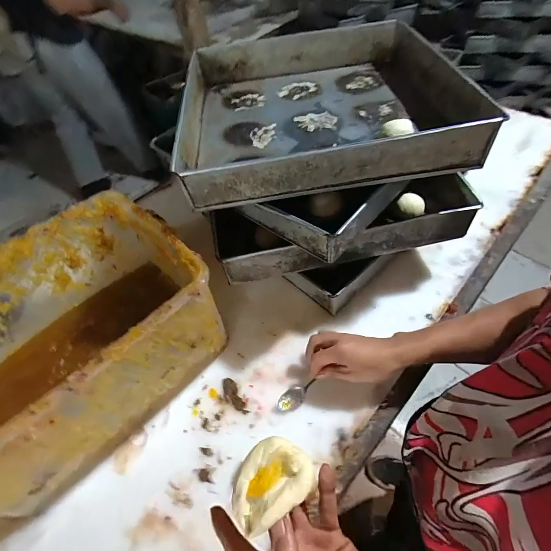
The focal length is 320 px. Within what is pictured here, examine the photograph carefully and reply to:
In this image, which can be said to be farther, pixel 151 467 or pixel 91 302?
pixel 91 302

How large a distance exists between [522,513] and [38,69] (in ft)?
7.383

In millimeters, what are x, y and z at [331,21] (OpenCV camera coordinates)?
(262, -1173, 1463)

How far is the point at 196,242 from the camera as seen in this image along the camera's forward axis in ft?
2.414

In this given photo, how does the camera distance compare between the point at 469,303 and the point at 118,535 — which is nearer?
the point at 118,535

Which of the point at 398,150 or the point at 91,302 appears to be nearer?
the point at 398,150

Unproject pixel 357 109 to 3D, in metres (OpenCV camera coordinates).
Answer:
(0.145, -0.295, 0.562)

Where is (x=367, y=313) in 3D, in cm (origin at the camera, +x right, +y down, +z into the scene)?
(16.0, 6.5, 55.4)

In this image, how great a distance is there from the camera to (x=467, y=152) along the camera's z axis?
0.396 meters

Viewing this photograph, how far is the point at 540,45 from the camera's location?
1.462 m

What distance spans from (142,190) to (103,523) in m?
2.396

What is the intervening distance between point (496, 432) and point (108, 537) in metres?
0.450

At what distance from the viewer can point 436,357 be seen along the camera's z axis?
1.391 ft

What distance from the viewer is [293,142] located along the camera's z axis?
1.737 feet

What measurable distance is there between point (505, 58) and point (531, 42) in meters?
0.116

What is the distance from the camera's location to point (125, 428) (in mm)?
451

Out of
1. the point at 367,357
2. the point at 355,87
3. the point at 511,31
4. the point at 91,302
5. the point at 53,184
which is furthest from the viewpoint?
the point at 53,184

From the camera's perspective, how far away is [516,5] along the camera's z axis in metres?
1.321

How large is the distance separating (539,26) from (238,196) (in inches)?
72.64

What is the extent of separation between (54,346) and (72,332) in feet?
0.104

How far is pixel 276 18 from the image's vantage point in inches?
60.82

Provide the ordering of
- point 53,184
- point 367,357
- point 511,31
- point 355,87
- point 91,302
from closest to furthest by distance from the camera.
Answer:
point 367,357, point 91,302, point 355,87, point 511,31, point 53,184

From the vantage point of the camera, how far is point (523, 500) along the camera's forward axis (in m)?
0.234
